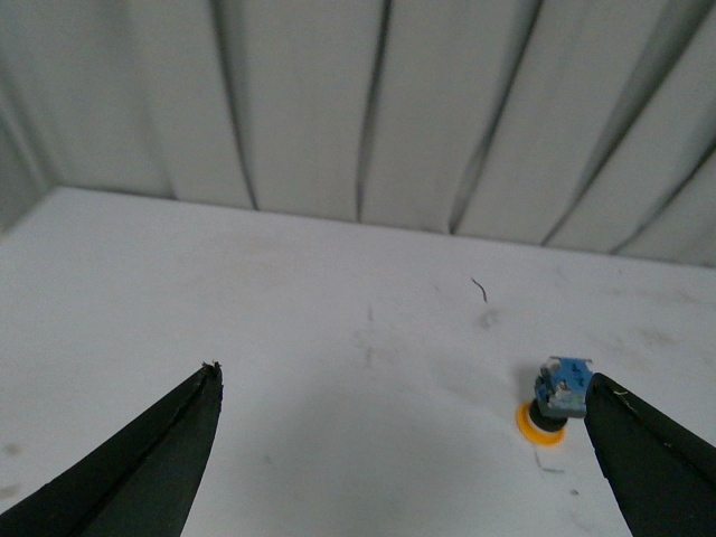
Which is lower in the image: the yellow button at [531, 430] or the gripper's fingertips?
The yellow button at [531, 430]
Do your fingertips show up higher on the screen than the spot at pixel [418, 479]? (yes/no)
Yes
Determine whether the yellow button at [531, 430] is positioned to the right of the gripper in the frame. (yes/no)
Yes
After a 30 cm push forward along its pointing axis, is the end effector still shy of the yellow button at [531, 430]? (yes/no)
No
